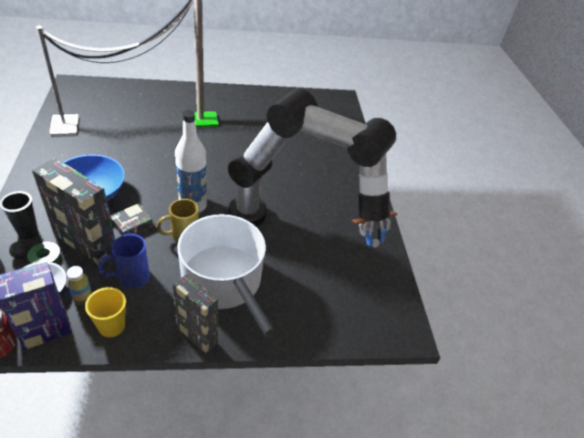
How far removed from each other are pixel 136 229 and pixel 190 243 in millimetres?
173

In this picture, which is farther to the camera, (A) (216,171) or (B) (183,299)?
(A) (216,171)

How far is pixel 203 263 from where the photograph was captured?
125.0 centimetres

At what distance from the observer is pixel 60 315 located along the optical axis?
3.359 ft

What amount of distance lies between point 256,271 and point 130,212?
41.3 cm

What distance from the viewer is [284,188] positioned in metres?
1.486

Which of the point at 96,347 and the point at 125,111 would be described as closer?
the point at 96,347

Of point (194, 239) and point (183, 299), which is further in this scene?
point (194, 239)

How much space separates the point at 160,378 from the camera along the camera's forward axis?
6.201 ft

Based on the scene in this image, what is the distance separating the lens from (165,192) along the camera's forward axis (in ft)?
4.650

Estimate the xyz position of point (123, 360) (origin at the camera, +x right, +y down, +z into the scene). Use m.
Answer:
(-0.356, 0.300, 1.049)

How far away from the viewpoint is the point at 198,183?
130.3 cm

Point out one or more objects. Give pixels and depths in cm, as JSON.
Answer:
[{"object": "cup", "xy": [21, 216], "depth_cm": 118.2}, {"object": "pot", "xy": [225, 258], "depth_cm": 126.8}, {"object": "box", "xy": [131, 220], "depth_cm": 129.4}, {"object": "mug", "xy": [129, 267], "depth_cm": 112.4}]

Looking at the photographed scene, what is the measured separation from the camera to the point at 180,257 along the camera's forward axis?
111.3cm

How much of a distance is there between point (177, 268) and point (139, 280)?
10.2 centimetres

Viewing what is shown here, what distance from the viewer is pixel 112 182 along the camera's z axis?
140.1 centimetres

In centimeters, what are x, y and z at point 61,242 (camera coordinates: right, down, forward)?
(-58.2, 5.9, 125.2)

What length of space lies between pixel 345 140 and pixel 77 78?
118.5 centimetres
